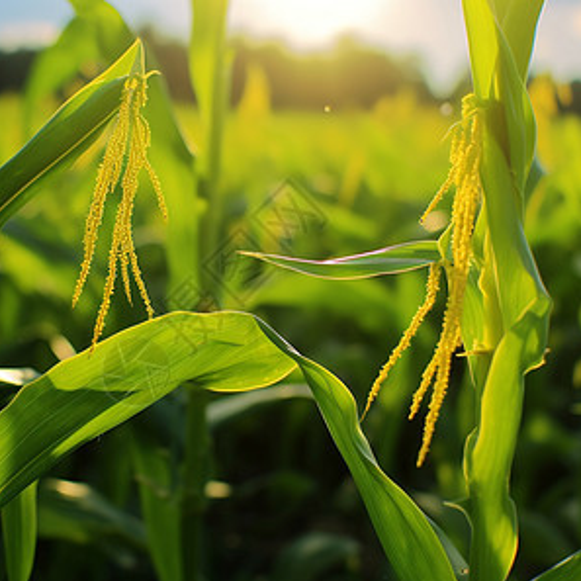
**In the real world, how long is the yellow tassel at (450, 267)? Reply in plain English.**
Roughly 23.2 centimetres at its longest.

**What's the distance to the yellow tassel at (450, 267) from the camera position? Reply in plain English.**
89.8 centimetres.

